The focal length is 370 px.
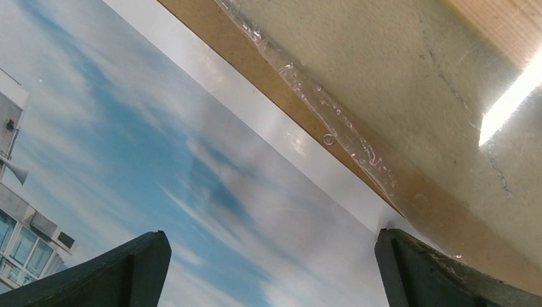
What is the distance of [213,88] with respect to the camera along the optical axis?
14.4 cm

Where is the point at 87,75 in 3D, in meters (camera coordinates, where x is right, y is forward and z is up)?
(-0.076, 0.159, 0.032)

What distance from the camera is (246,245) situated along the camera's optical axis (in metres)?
0.172

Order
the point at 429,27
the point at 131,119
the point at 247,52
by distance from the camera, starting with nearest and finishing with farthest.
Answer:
the point at 429,27 → the point at 247,52 → the point at 131,119

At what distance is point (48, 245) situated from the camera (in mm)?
215

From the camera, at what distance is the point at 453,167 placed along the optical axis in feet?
0.425

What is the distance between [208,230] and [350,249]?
67 millimetres

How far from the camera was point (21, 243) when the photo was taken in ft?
0.726

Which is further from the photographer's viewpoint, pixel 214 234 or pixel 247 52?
pixel 214 234

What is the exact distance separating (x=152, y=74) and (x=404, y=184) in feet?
0.354

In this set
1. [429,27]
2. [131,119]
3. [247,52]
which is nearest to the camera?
[429,27]

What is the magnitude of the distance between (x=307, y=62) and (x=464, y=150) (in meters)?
0.064

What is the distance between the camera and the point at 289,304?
0.589 ft

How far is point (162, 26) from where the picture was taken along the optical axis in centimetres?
14.1

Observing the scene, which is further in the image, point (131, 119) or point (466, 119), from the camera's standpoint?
point (131, 119)

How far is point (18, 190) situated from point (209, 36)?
0.474ft

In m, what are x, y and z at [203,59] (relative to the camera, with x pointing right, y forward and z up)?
(-0.025, 0.141, 0.035)

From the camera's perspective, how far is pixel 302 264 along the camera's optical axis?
0.167 metres

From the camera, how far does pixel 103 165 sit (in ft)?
0.581

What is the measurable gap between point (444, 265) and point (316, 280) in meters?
0.082

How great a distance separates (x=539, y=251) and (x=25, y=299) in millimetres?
165

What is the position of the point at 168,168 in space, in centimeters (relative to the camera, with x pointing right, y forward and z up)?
(-4.6, 16.7, -0.7)

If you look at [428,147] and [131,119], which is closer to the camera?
[428,147]
